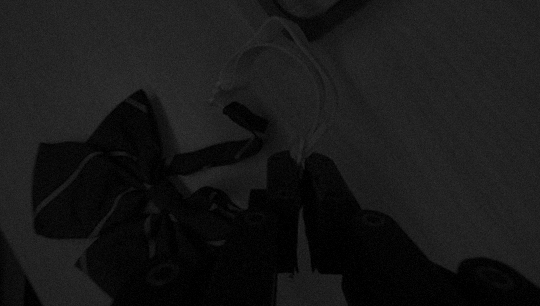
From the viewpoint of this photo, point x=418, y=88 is 17 centimeters away.
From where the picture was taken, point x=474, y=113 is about 17 centimeters away.
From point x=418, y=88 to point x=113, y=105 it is 20 centimeters.
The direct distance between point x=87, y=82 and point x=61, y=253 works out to 12 centimeters.
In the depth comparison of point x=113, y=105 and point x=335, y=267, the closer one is point x=335, y=267.
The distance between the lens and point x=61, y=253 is 18 centimeters.
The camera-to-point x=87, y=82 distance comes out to 19 centimeters.
